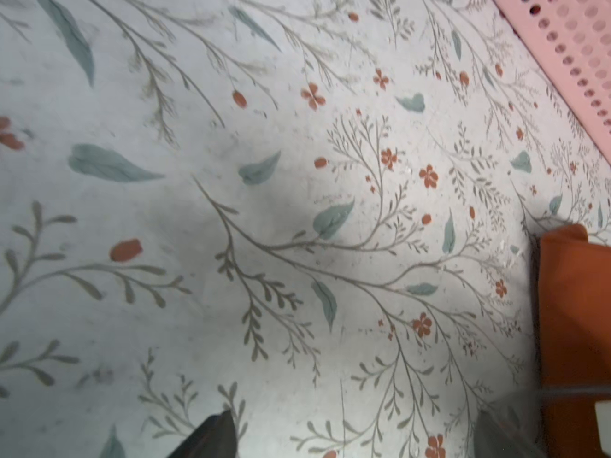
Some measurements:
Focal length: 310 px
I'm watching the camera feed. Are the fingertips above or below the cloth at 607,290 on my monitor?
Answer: below
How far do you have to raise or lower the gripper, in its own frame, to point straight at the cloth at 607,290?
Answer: down: 4.1 cm
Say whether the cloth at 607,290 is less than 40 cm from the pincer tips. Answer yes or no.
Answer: yes
